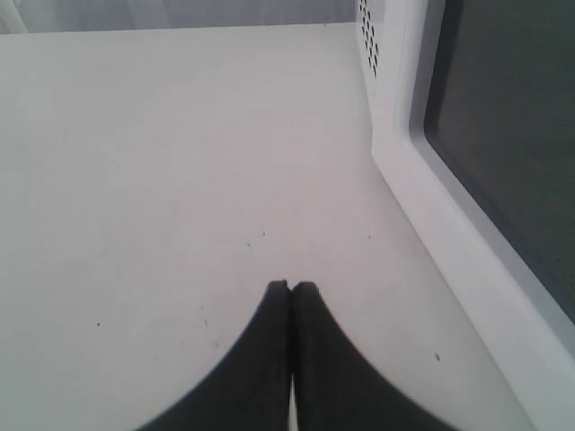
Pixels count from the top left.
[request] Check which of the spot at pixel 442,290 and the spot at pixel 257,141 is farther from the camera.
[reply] the spot at pixel 257,141
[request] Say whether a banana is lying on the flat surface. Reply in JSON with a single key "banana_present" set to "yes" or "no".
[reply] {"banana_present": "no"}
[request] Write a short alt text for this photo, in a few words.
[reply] Gripper over a nearly bare, speckled tabletop
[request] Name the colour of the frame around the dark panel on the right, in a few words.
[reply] White
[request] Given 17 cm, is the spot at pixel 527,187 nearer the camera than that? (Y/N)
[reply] N
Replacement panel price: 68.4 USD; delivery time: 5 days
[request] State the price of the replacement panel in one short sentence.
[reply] The replacement panel costs 68.4 USD.
